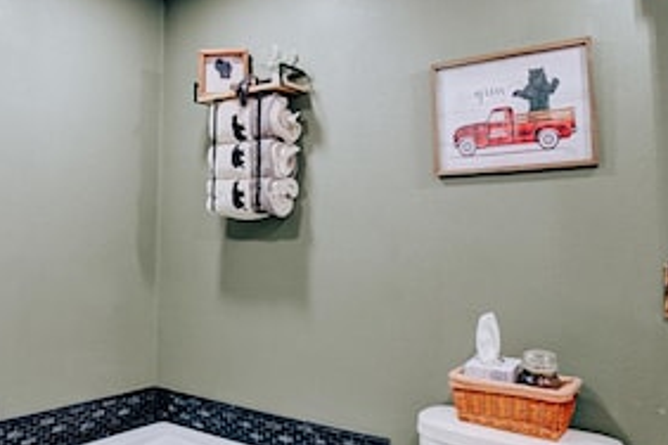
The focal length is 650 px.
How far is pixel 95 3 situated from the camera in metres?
2.53

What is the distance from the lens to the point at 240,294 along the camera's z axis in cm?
261

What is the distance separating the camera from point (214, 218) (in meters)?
2.69

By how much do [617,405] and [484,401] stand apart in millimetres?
362

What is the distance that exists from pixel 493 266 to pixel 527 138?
1.32ft

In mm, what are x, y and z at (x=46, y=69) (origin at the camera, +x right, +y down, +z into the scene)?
(-1109, -587, 2320)

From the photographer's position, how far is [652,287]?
1.91 m

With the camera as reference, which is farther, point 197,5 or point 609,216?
point 197,5

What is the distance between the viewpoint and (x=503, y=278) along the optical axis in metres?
2.12

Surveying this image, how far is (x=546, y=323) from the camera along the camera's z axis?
80.8 inches

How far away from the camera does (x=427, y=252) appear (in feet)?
7.34

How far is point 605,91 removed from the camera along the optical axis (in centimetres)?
198

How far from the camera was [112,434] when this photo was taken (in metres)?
2.58

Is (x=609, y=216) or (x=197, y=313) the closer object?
(x=609, y=216)

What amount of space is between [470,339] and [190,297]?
3.84 feet

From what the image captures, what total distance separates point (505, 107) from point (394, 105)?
378 millimetres

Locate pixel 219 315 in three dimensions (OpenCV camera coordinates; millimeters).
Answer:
(-487, 381, 2662)

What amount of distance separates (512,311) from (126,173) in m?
1.60

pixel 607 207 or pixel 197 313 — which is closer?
pixel 607 207

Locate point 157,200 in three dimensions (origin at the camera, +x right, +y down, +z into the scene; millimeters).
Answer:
(-804, -103, 2835)

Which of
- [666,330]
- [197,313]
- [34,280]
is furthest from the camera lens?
[197,313]

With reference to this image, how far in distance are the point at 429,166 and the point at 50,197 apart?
1396 mm

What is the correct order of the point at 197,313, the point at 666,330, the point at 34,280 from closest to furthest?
the point at 666,330 < the point at 34,280 < the point at 197,313
